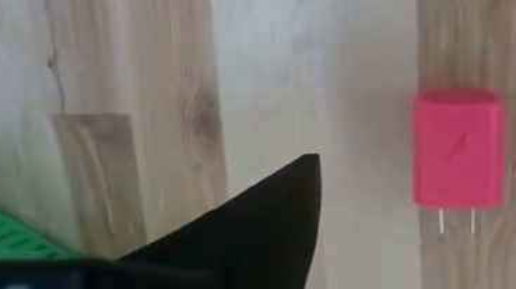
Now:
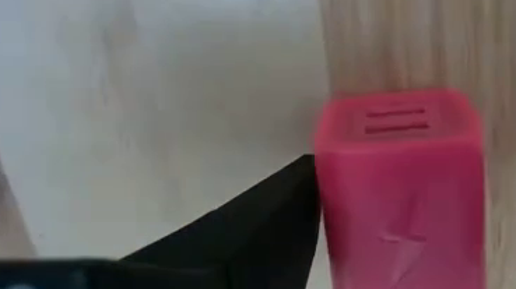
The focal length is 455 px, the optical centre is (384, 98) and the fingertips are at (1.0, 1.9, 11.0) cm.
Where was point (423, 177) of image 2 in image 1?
[471, 123]
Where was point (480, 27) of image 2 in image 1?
[508, 54]
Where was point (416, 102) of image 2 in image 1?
[468, 96]
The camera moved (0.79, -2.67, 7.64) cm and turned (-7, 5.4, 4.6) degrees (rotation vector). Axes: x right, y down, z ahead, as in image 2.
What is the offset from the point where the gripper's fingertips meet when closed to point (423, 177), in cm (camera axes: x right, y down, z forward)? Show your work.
Match in image 1: (471, 123)
Lens distortion: small
Without the rotation = (471, 123) rotated by (7, -5.4, -4.6) degrees = (427, 62)
Parallax in y = 62 - 177 = -115 px
Pixels from centre = 62 - 98 = -36 px
Depth = (focal length * move down - pixels from centre * move ahead) / parallax = (455 * (-2.67) - (-36) * 7.64) / (-115) = (-1214.85 - (-275.04)) / (-115) = -939.81 / (-115) = 8.2 cm
Right of the camera = (x - centre x) * depth / focal length = (423 - 384) * 8.2 / 455 = 0.7 cm
Down from the camera = (y - centre y) * depth / focal length = (177 - 98) * 8.2 / 455 = 1.4 cm
From the fingertips = (right, down, depth) - fingertips = (0.7, 1.4, 8.2) - (1.0, 1.9, 11.0) = (-0.3, -0.5, -2.8) cm
If I closed now, would that point be between the fingertips? maybe
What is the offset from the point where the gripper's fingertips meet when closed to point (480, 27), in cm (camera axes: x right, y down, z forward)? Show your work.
Match in image 1: (508, 54)
Lens distortion: small
Without the rotation = (508, 54) rotated by (7, -5.4, -4.6) degrees = (459, -10)
Parallax in y = -10 - 27 = -37 px
Pixels from centre = -10 - 98 = -108 px
Depth = (focal length * move down - pixels from centre * move ahead) / parallax = (455 * (-2.67) - (-108) * 7.64) / (-37) = (-1214.85 - (-825.12)) / (-37) = -389.73 / (-37) = 10.5 cm
Right of the camera = (x - centre x) * depth / focal length = (480 - 384) * 10.5 / 455 = 2.2 cm
Down from the camera = (y - centre y) * depth / focal length = (27 - 98) * 10.5 / 455 = -1.6 cm
From the fingertips = (right, down, depth) - fingertips = (2.2, -1.6, 10.5) - (1.0, 1.9, 11.0) = (1.2, -3.5, -0.5) cm
If I closed now, would that point be between the fingertips? no
